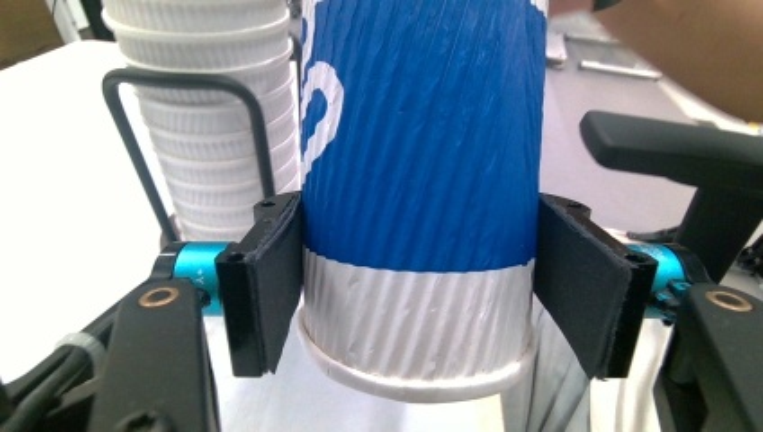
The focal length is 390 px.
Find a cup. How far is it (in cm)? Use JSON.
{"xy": [423, 180], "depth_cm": 6.7}
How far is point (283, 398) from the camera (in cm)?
18.9
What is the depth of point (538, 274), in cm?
8.6
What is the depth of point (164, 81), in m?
0.158
